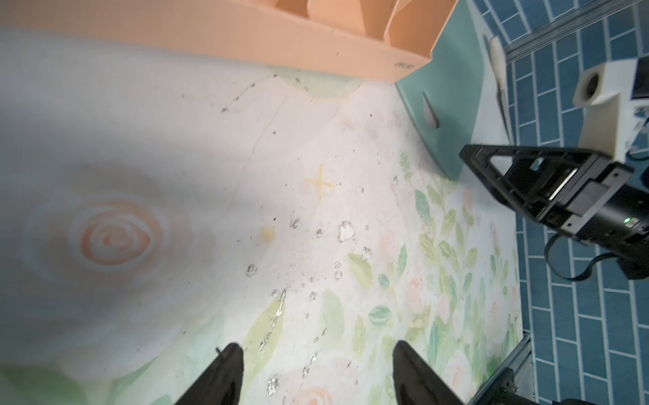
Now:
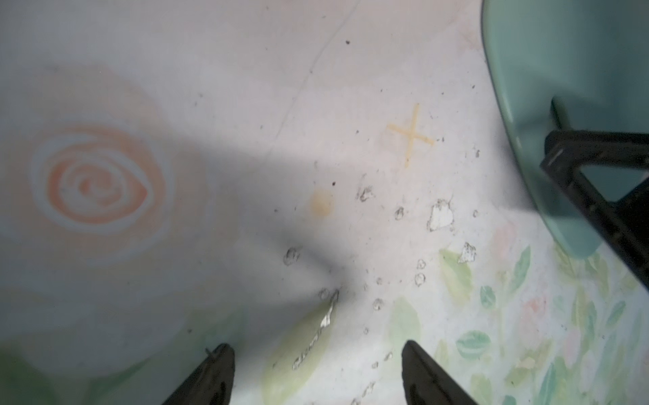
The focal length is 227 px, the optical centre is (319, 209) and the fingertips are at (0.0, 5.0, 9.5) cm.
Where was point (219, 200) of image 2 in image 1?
[200, 238]
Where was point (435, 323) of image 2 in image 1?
[352, 303]
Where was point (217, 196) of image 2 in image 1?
[198, 236]
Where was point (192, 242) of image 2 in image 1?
[183, 269]
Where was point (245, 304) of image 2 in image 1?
[222, 307]
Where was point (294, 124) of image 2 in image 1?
[246, 185]
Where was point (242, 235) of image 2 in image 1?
[216, 260]
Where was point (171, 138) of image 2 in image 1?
[166, 202]
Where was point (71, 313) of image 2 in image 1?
[97, 331]
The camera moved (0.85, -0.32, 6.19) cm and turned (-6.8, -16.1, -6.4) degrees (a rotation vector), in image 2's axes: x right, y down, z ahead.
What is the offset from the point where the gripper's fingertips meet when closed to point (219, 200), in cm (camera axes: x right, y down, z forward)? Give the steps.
Match in image 1: (200, 238)
Lens distortion: small
Corrected for the turn = (200, 238) rotated by (6.8, 16.1, 6.4) degrees = (272, 201)
Parallax in x = 272 - 219 = 53 px
Pixels from centre = 272 - 319 = -47 px
Depth = (focal length * move right - pixels from centre * move ahead) / parallax = (227 * 0.85 - (-47) * 6.19) / 53 = (192.95 - (-290.93)) / 53 = 483.88 / 53 = 9.1 cm
Right of the camera = (x - centre x) * depth / focal length = (219 - 319) * 9.1 / 227 = -4.0 cm
Down from the camera = (y - centre y) * depth / focal length = (200 - 209) * 9.1 / 227 = -0.4 cm
From the fingertips = (right, down, depth) - fingertips = (-4.0, -0.4, 9.1) - (0.0, 5.0, 9.5) = (-4.0, -5.4, -0.4) cm
Between the fingers? no
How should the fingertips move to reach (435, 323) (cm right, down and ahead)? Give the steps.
Match in image 1: (352, 303)
Lens distortion: small
Corrected for the turn = (352, 303) rotated by (6.8, 16.1, 6.4) degrees = (409, 285)
Parallax in y = 285 - 323 = -38 px
Pixels from centre = 285 - 209 = 76 px
Depth = (focal length * move down - pixels from centre * move ahead) / parallax = (227 * (-0.32) - 76 * 6.19) / (-38) = (-72.64 - 470.44) / (-38) = -543.08 / (-38) = 14.3 cm
Right of the camera ~ 7.3 cm
Down from the camera ~ 6.7 cm
From the fingertips = (right, down, depth) - fingertips = (7.3, 6.7, 14.3) - (0.0, 5.0, 9.5) = (7.3, 1.7, 4.8) cm
Between the fingers? no
